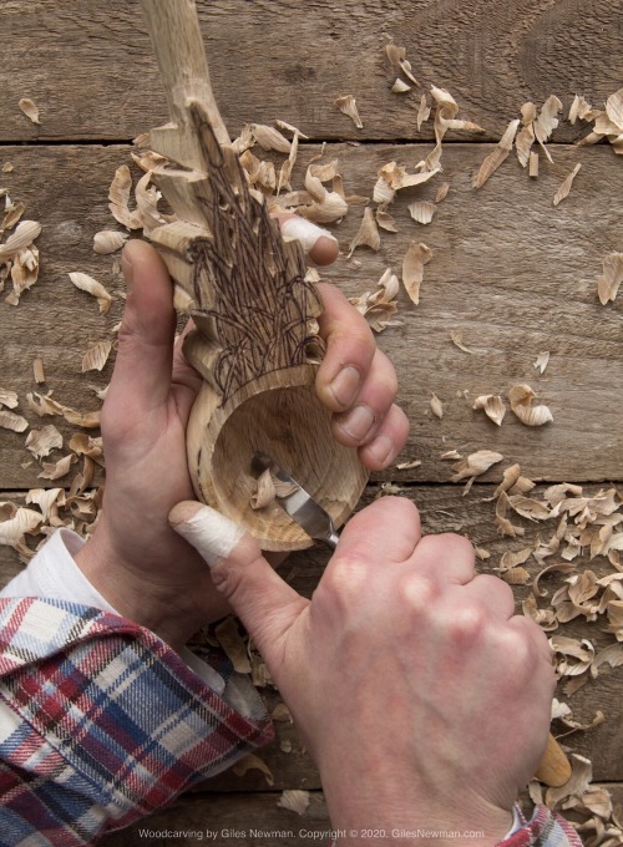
[request] The wood shaving @ (496, 155) to the white tape on thumb @ (206, 529), how far? No need to be exact.
[reply] 9 inches
